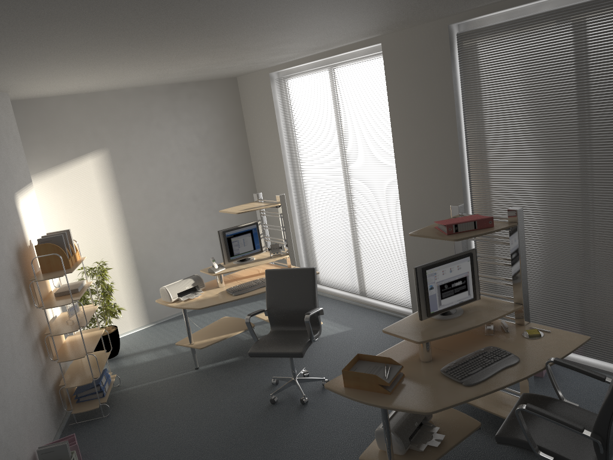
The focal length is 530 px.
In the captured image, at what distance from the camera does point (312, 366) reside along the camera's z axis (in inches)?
203

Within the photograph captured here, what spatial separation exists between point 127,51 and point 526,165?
321cm

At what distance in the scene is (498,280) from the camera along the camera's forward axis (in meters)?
4.90

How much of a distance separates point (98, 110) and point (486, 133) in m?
4.42

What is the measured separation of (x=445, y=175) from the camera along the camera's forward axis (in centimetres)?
498

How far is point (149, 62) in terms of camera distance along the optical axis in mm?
4436

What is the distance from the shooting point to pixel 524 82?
422 centimetres

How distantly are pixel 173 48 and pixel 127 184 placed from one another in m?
3.08

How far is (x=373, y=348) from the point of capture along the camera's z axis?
5.32 metres

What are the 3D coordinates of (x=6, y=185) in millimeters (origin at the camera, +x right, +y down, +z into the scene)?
(-2587, -385, 4583)

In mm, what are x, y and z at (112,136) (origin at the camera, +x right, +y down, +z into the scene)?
(-2351, -1137, 6444)

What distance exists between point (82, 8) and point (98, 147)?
4.32m

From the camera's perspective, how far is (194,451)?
4097 millimetres

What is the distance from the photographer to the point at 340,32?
4.40 m

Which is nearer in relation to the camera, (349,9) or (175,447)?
(349,9)

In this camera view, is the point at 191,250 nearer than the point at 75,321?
No

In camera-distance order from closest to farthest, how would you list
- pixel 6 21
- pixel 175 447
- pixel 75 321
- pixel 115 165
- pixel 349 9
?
1. pixel 6 21
2. pixel 349 9
3. pixel 175 447
4. pixel 75 321
5. pixel 115 165

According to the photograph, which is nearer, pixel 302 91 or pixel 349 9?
pixel 349 9

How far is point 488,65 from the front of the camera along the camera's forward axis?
4426 millimetres

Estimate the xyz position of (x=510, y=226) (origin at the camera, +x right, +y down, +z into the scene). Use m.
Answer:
(1.35, -0.02, 3.50)

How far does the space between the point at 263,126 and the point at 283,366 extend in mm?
3376

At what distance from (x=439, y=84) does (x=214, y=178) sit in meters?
3.59

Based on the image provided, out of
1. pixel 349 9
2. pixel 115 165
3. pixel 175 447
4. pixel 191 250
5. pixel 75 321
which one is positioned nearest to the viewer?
pixel 349 9
